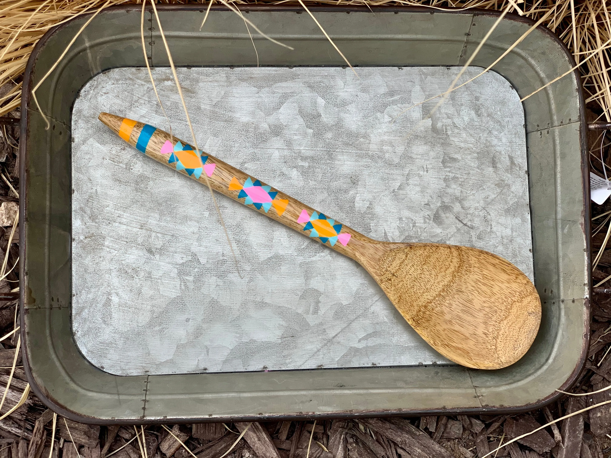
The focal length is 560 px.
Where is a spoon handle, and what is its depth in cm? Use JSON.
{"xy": [236, 184], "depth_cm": 35.5}
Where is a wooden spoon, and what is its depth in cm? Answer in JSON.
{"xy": [404, 272], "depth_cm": 36.1}
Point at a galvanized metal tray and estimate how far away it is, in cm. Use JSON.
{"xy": [311, 49], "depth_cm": 37.5}
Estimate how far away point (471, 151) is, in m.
0.387
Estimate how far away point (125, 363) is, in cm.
36.6
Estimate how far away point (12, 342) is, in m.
0.388
